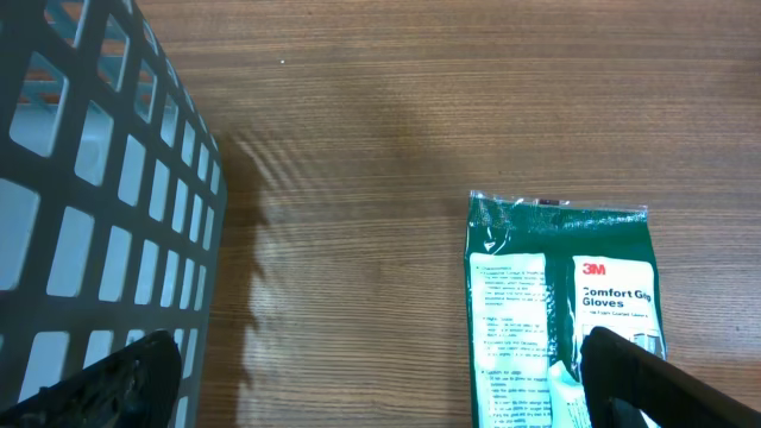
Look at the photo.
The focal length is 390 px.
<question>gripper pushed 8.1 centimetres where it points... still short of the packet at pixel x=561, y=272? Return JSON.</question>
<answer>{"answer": true}</answer>
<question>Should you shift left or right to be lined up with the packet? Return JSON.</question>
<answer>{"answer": "right"}</answer>
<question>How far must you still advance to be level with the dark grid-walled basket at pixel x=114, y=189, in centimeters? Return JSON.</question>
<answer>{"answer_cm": 6}</answer>
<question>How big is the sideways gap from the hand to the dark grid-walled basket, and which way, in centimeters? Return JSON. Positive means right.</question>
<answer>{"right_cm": -10}</answer>
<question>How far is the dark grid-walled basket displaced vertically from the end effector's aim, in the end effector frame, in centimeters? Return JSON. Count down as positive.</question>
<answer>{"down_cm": -2}</answer>
